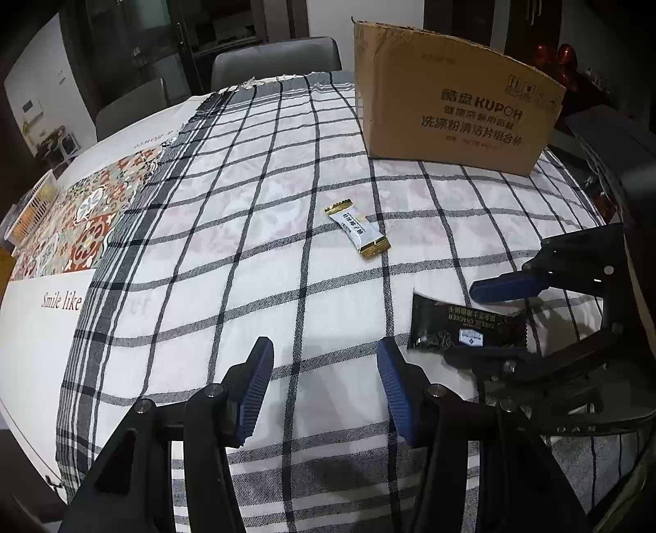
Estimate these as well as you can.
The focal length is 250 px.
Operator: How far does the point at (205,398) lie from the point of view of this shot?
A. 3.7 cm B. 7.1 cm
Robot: B
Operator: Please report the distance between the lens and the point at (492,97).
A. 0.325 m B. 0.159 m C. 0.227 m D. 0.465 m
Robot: B
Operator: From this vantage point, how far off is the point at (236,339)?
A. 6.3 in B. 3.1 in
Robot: A
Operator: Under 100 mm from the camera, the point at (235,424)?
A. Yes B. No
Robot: A
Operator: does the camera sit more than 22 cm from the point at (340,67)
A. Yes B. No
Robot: A
